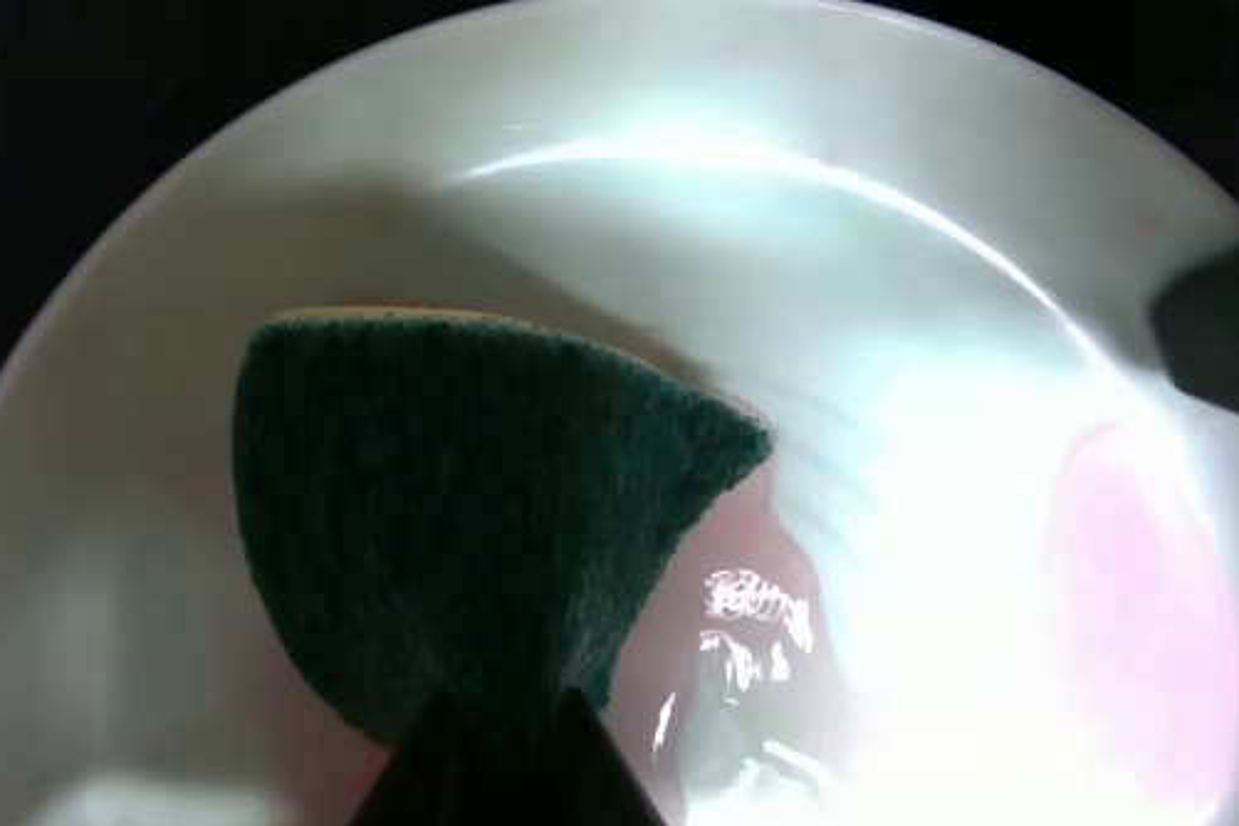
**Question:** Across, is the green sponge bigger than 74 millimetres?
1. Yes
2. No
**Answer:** 2

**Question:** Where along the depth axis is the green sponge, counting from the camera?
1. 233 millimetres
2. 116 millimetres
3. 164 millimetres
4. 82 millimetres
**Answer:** 4

